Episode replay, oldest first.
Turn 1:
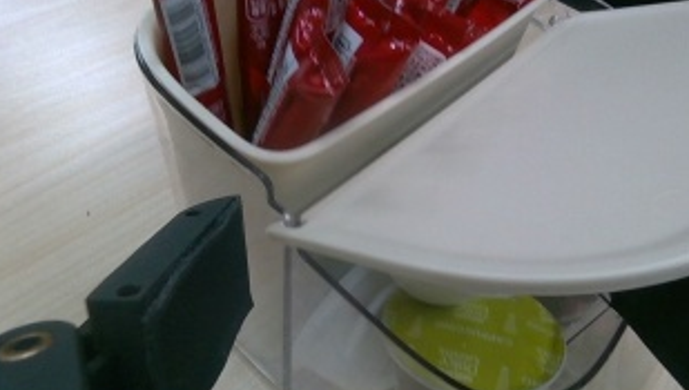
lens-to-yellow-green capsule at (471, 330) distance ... 13.9 centimetres
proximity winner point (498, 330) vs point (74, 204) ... point (498, 330)
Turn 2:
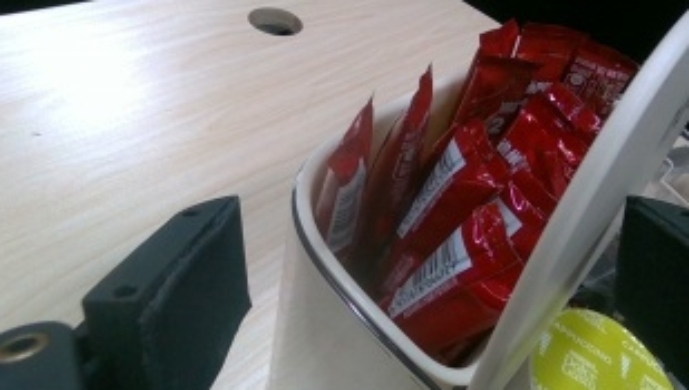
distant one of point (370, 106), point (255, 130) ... point (255, 130)
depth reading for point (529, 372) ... 12.4 centimetres
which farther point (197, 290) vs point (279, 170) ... point (279, 170)
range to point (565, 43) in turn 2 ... 18.4 centimetres
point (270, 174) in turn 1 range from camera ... 11.1 centimetres
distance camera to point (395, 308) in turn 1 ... 14.7 centimetres
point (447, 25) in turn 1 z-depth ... 15.3 centimetres
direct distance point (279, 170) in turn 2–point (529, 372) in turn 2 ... 22.8 centimetres
